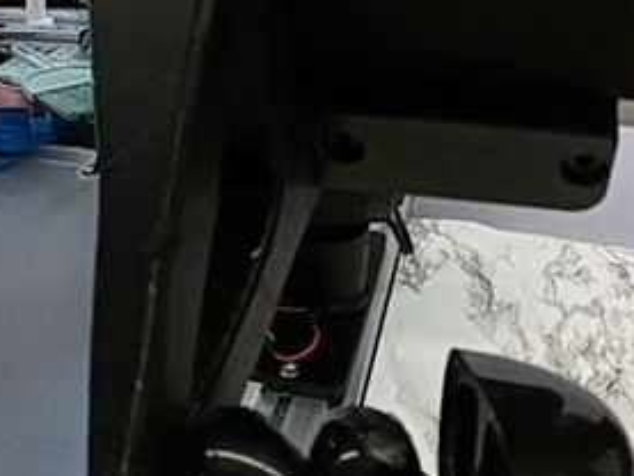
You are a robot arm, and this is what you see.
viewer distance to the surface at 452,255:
62.2 cm.
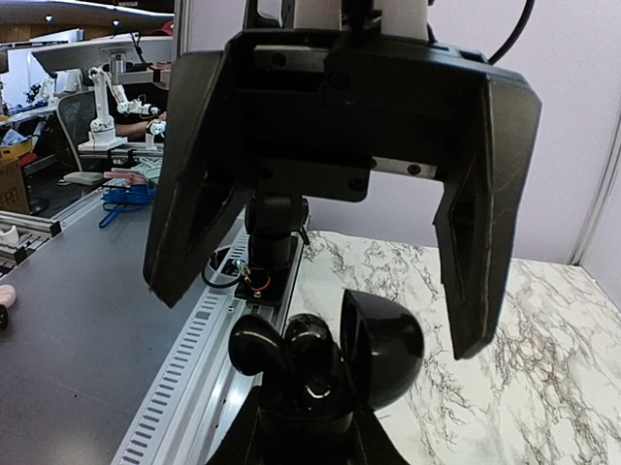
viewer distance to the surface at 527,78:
54.8 cm.
